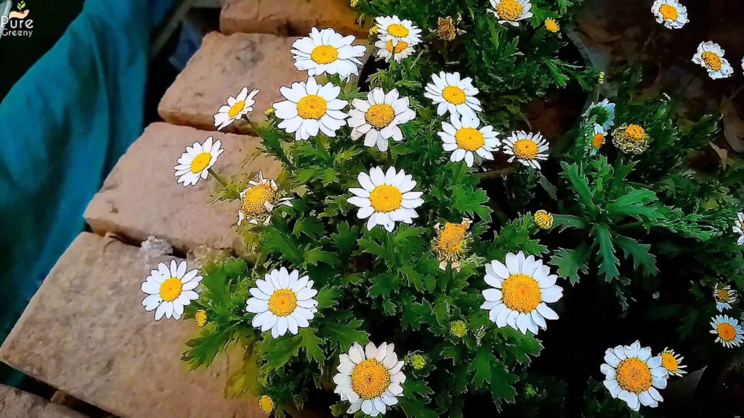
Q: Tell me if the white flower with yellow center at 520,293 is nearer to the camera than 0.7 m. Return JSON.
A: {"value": true}
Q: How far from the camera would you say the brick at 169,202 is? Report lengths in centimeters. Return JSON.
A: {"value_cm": 42.2}
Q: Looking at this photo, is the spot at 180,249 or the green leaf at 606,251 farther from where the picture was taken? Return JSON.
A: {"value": "spot at 180,249"}
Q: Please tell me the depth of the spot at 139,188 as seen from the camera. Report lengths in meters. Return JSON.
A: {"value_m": 0.434}
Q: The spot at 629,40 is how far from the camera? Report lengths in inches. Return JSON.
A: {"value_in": 18.6}
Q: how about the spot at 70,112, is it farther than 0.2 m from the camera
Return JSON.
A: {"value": true}
